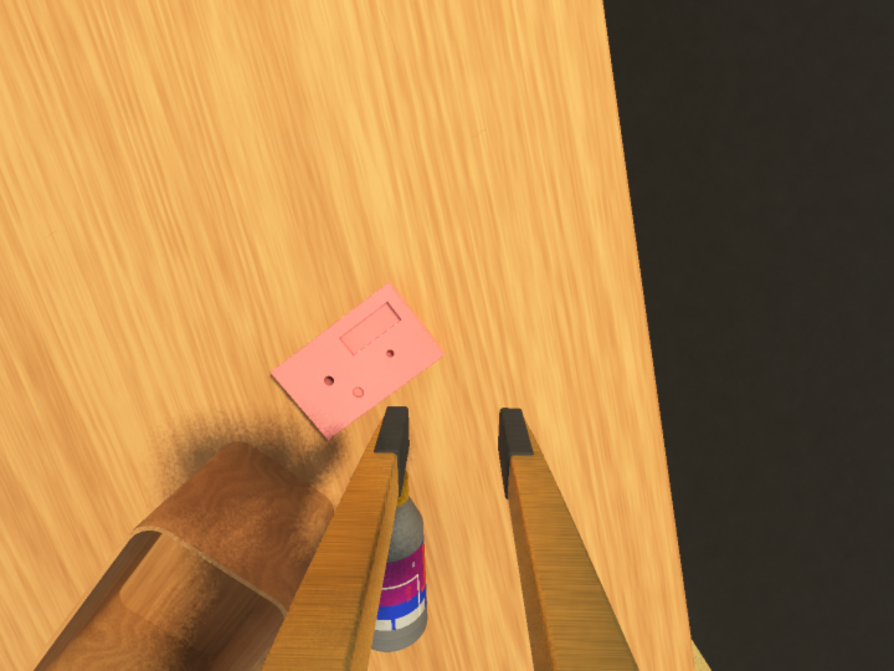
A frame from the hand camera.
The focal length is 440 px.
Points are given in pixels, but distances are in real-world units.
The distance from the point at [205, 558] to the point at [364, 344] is 0.13 meters.
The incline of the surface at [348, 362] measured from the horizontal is 1°.
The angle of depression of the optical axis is 79°.
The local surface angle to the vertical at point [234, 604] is 90°.
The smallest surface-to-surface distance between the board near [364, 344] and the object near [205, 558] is 0.04 meters.
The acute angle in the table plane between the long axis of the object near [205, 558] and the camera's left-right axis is 52°.
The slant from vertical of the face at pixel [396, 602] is 73°.
